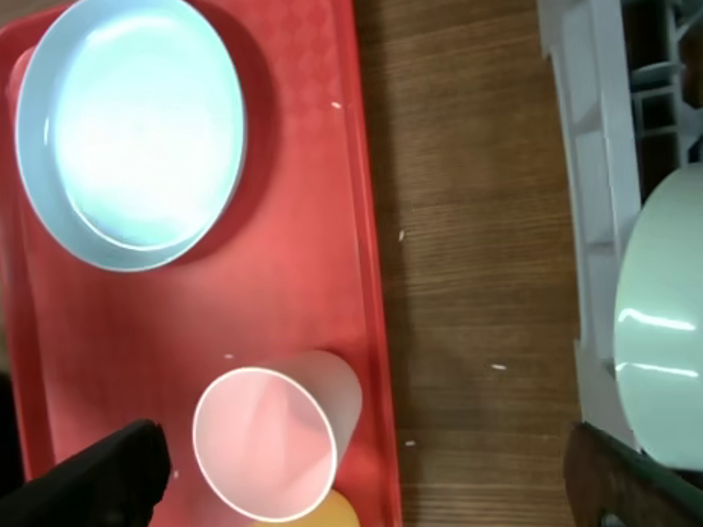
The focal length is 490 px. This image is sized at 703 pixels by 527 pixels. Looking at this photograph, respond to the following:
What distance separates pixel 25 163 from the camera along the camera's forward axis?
0.36 metres

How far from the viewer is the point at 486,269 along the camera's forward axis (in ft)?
0.92

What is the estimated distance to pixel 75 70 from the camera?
1.161ft

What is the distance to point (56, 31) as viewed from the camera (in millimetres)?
339

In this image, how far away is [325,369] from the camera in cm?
27.5

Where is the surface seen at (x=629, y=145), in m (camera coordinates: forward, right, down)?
(0.165, 0.095, -0.040)

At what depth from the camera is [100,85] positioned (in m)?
0.35

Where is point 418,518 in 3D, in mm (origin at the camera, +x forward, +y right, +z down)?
(304, 42, 159)

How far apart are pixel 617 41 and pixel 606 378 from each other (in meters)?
0.13

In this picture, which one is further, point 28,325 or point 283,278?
point 28,325

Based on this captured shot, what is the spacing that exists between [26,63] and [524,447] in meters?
0.44

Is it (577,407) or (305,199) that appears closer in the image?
(577,407)

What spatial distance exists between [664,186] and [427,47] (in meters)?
0.17

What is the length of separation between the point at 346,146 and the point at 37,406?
1.040ft

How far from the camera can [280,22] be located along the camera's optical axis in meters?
0.31

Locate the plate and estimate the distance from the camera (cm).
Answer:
[129,129], 34.4 cm

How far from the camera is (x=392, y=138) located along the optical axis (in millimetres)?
293

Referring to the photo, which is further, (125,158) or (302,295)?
(125,158)
